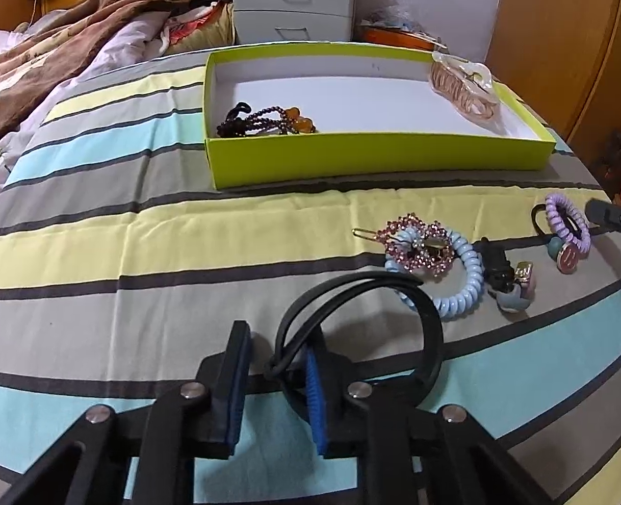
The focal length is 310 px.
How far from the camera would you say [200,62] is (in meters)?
0.28

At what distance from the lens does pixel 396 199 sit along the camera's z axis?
0.581ft

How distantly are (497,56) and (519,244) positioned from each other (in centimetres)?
129.3

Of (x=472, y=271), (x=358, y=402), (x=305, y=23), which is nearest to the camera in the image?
(x=358, y=402)

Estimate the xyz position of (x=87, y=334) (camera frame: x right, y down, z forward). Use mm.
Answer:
(-101, 39, 114)

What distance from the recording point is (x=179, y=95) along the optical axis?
9.25 inches

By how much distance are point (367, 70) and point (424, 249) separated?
216 millimetres

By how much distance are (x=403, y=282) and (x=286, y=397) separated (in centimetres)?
6.4

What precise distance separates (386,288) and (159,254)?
11.1 cm

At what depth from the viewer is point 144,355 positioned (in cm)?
11.4

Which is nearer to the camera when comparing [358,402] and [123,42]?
[358,402]

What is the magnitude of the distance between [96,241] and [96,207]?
2.8 cm

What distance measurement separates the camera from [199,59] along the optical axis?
0.29 metres

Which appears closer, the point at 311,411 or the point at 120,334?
the point at 311,411

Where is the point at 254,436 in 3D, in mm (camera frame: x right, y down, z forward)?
(-19, 69, 102)

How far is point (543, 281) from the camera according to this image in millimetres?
154

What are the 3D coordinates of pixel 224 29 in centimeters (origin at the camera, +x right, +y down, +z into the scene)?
(-25.6, -72.2, 80.0)

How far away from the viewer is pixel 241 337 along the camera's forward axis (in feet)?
0.35

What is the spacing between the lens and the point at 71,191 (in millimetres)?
164

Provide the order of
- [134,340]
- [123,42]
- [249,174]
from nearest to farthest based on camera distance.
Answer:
[134,340], [249,174], [123,42]

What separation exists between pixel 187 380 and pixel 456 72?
0.32 meters

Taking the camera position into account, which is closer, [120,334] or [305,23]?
[120,334]

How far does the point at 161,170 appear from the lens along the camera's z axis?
17.6 cm
